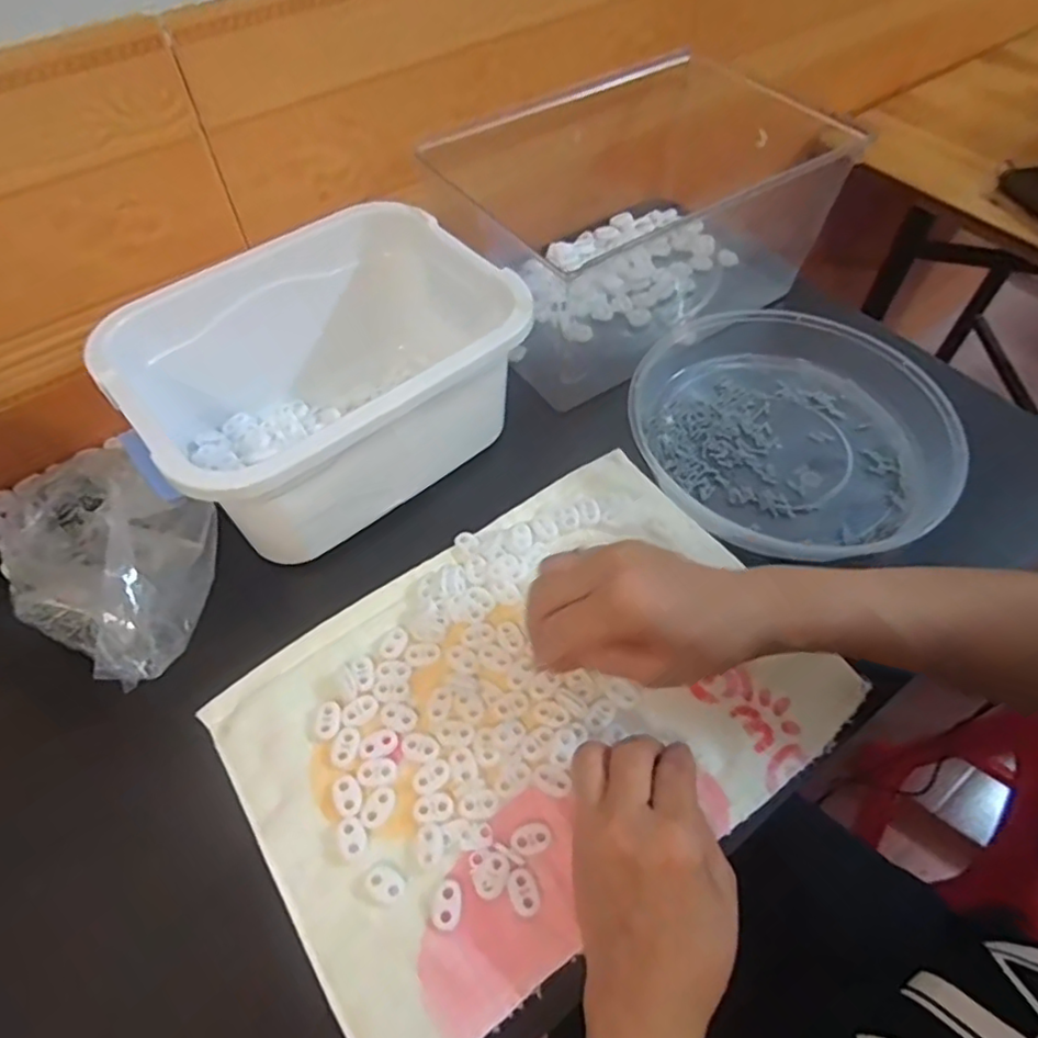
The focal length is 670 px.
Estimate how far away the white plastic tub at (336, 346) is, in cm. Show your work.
Edge pixels: (172, 487), (509, 269)
Real size ≈ 28.4 cm
Apparent size = √((509 - 172)² + (487 - 269)²) = 401 px
Depth = focal length × real size / apparent size = 670 × 28.4 / 401 = 47.5 cm
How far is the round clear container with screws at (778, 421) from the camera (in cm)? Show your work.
Edge pixels: (632, 434), (965, 434)
Real size ≈ 25.5 cm
Apparent size = 965 - 632 = 333 px
Depth = focal length × real size / apparent size = 670 × 25.5 / 333 = 51.3 cm
